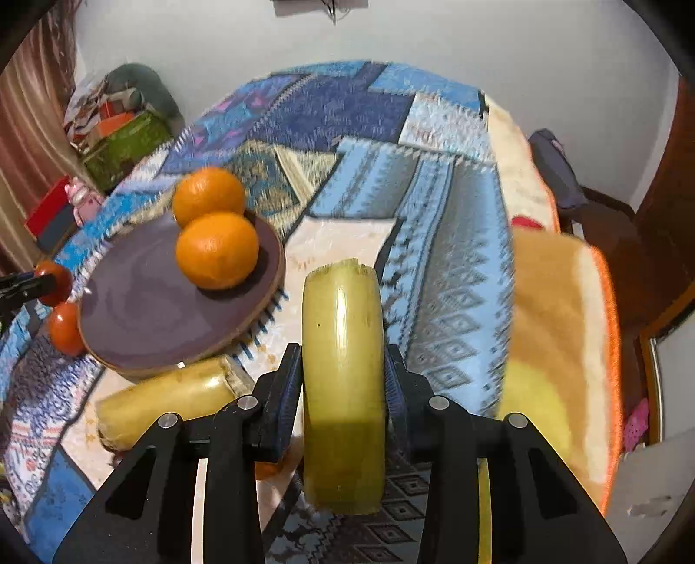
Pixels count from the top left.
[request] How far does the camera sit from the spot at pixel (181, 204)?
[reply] about 0.192 metres
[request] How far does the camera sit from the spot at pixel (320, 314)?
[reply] about 0.107 metres
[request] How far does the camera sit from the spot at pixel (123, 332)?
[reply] about 0.159 metres
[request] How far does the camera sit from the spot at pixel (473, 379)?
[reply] about 0.117 metres
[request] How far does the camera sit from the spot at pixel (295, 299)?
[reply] about 0.184 metres
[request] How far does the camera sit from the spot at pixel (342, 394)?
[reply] about 0.097 metres
